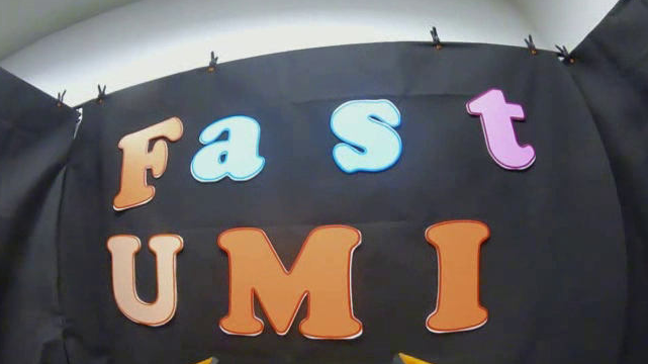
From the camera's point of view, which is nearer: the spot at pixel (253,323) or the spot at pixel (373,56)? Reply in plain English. It's the spot at pixel (253,323).
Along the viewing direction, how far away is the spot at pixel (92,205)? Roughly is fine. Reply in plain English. 99 cm.
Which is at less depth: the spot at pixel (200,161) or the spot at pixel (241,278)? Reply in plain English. The spot at pixel (241,278) sits closer.
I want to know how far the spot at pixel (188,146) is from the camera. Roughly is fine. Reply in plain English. It's about 100 cm away.
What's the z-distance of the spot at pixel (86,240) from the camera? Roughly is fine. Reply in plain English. It's about 93 cm away.
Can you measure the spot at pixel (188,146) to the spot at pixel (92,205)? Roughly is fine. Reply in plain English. About 46 cm apart.
